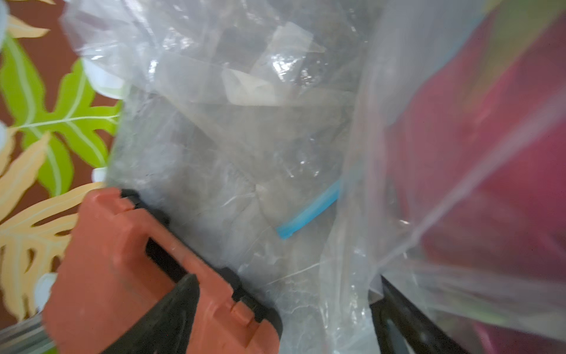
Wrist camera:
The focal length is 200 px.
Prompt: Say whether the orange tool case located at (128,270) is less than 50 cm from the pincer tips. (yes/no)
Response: Yes.

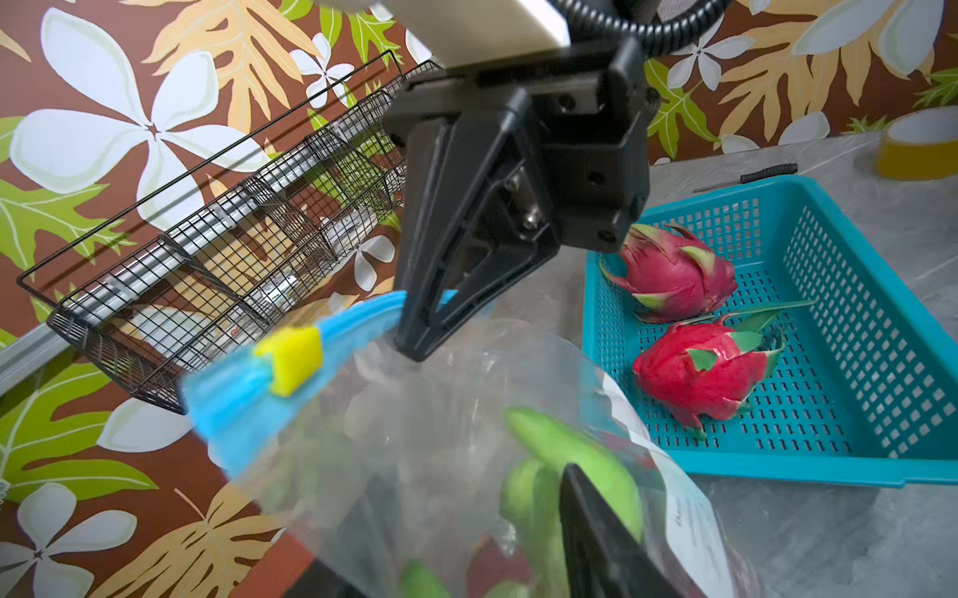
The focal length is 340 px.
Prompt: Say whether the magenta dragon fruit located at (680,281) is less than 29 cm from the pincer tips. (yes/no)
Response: No.

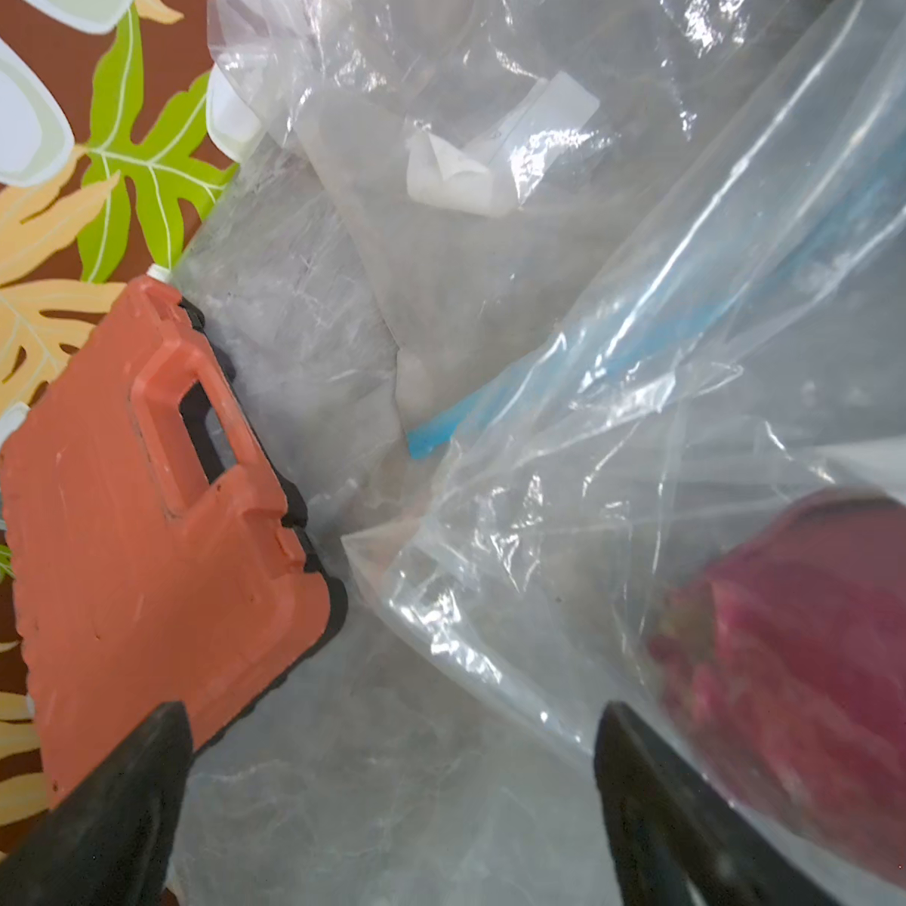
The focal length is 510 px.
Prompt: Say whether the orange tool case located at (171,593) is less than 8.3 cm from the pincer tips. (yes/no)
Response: No.

